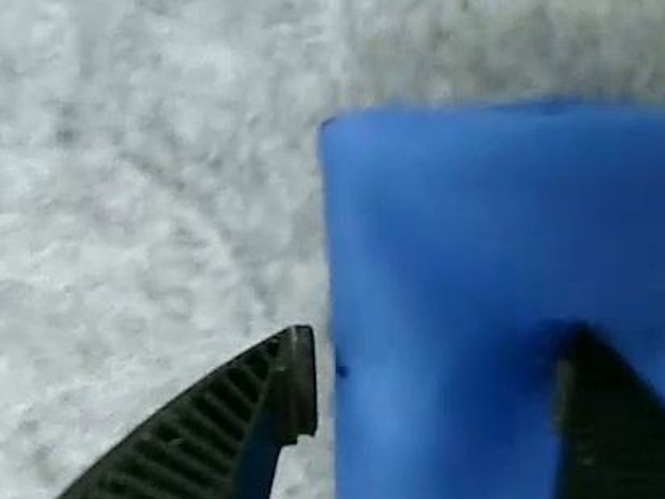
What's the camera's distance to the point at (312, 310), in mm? 137 millimetres
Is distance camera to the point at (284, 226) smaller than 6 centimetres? no
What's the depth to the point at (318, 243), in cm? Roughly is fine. 13 centimetres
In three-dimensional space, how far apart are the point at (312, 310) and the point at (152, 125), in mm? 44 millimetres
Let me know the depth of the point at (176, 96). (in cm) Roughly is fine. 12 centimetres
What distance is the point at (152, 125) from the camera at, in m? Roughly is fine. 0.12 metres
